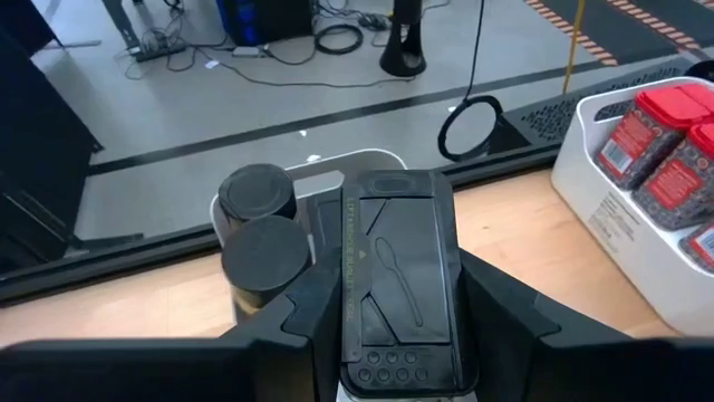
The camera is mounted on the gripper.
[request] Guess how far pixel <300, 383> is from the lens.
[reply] 0.057 m
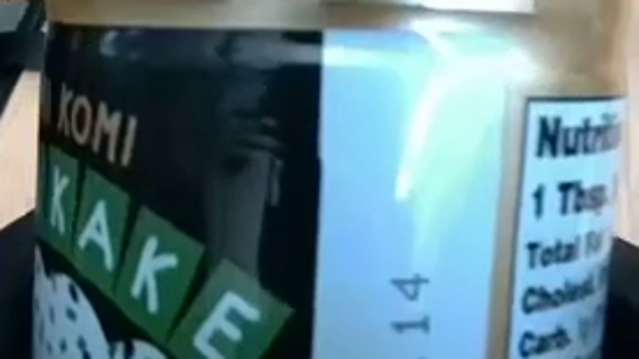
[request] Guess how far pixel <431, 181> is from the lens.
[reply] 0.055 m
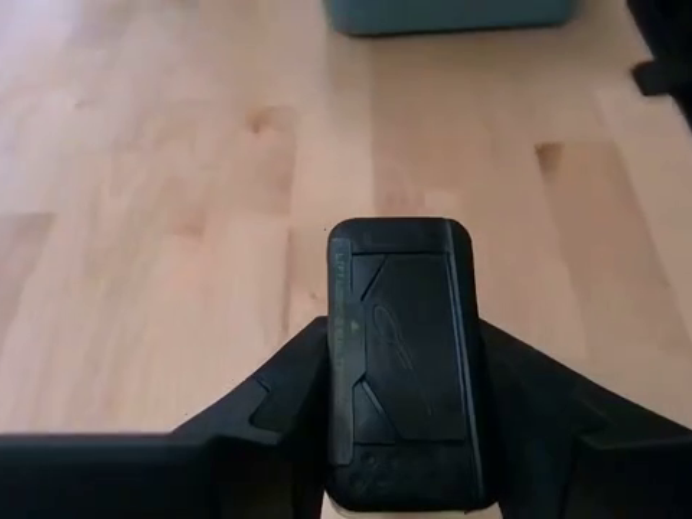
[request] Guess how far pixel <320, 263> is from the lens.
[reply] 0.242 m
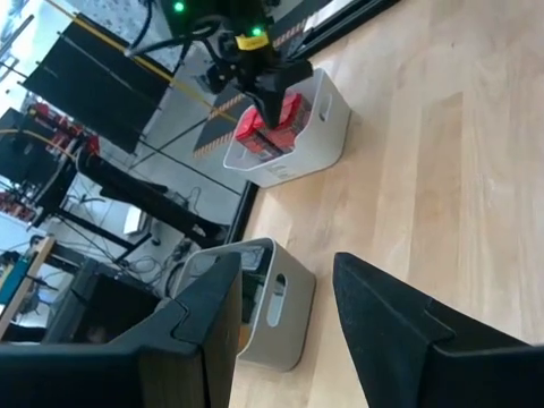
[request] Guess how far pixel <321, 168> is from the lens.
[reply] 0.560 m
